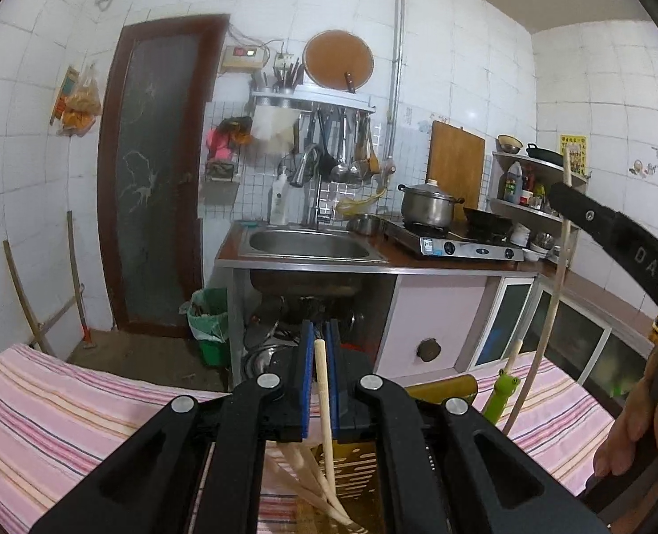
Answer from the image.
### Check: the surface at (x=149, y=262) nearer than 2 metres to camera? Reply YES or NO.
YES

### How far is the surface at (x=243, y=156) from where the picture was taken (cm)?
around 118.8 centimetres

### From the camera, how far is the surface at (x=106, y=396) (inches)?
around 9.3 inches

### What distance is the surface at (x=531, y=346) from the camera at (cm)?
around 118.4 centimetres

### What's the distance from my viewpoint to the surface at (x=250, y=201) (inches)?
around 50.3 inches

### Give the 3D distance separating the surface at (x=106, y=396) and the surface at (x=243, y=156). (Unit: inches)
around 46.7 inches

